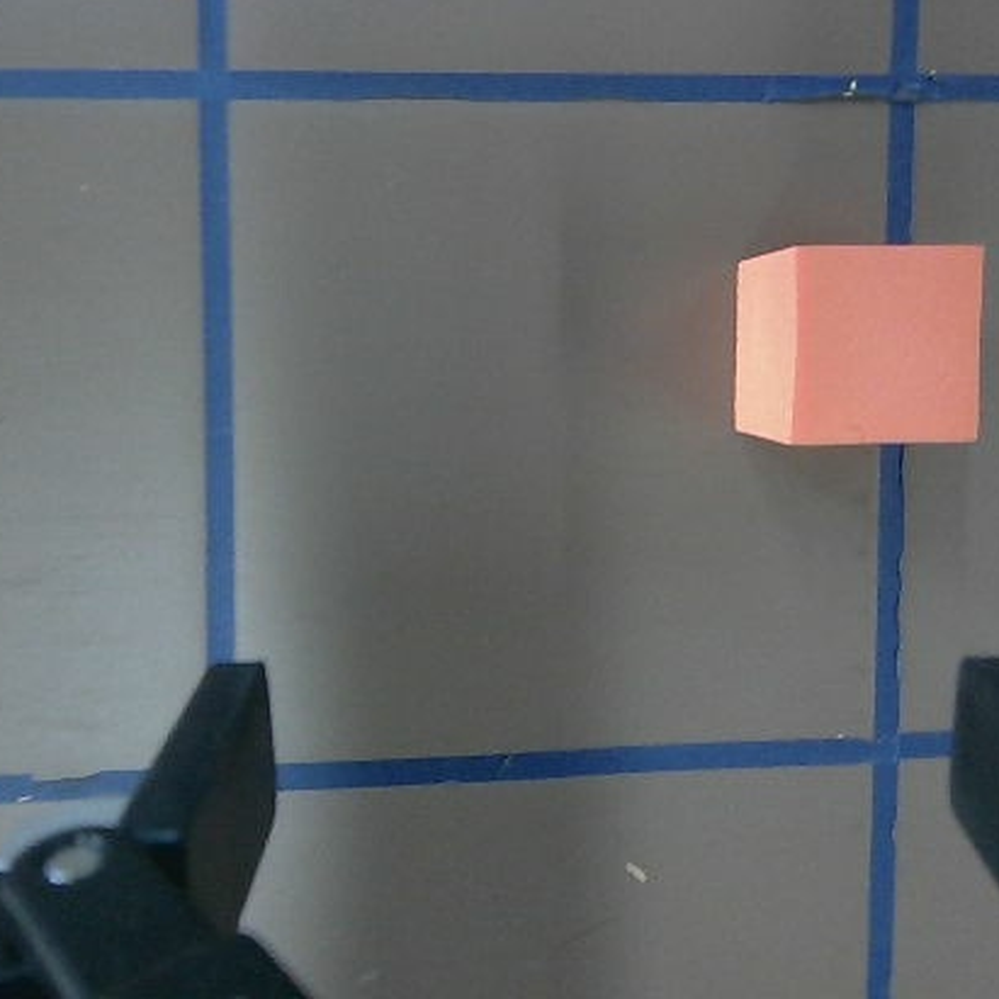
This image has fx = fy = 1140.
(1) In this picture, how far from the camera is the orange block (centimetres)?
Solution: 34.8 centimeters
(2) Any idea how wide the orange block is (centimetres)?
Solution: 7.9 centimeters
